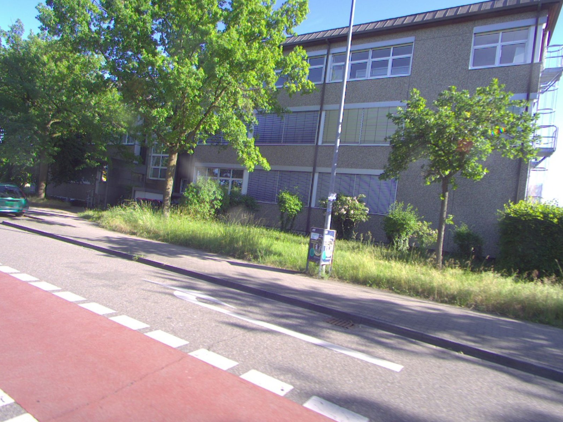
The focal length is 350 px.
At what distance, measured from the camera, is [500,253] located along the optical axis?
45.0 feet

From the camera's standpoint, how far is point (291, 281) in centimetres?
822

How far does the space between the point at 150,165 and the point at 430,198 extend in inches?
875

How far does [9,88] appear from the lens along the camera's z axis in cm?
1966

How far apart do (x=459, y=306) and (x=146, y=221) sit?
11603 millimetres

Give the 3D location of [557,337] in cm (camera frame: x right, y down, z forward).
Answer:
(484, 215, 608)

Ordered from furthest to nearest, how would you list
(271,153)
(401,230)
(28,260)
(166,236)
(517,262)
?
(271,153) > (401,230) > (166,236) > (517,262) > (28,260)

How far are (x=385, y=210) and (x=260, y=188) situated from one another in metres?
8.57

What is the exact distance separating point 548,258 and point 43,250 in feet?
47.4

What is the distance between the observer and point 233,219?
24683 mm

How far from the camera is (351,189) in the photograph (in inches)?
808

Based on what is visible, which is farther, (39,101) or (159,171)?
(159,171)

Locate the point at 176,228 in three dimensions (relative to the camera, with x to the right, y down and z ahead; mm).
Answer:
(-4183, 682, 13812)

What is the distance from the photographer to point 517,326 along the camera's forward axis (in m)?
6.49

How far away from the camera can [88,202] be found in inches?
1093

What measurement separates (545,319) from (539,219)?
5080 millimetres

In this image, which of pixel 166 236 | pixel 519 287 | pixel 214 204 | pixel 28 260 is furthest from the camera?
pixel 214 204

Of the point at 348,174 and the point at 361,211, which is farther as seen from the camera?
the point at 348,174

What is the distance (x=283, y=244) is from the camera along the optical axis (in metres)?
13.9

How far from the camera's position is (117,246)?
1061 cm

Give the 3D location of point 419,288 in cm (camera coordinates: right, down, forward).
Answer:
(335, 182, 842)

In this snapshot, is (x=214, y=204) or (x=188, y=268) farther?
(x=214, y=204)

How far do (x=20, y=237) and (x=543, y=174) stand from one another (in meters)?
22.6
